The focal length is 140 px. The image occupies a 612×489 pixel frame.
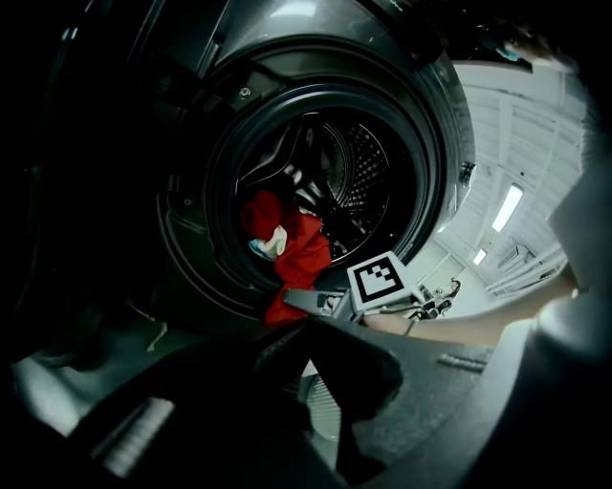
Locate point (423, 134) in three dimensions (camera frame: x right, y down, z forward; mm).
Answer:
(187, -181, 158)

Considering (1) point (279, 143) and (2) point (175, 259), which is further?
(1) point (279, 143)

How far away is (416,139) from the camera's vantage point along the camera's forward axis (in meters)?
0.165

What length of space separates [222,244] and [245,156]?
126 millimetres

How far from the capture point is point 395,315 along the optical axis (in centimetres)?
14.2

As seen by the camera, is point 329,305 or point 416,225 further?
point 416,225

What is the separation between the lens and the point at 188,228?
6.48 inches

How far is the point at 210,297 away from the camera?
22.3 cm

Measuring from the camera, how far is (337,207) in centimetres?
65.5

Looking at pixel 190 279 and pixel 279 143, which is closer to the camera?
pixel 190 279

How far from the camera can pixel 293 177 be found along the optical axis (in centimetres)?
57.2

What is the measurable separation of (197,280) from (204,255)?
50 mm

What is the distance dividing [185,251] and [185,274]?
40mm

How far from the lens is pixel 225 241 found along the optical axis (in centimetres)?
19.3

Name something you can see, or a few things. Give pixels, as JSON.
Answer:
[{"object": "garment", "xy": [297, 252]}]

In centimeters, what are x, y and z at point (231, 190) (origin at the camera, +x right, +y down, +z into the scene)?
(-9.4, -7.0, 16.2)

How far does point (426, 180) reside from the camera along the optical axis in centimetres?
20.6

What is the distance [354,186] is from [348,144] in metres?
0.178
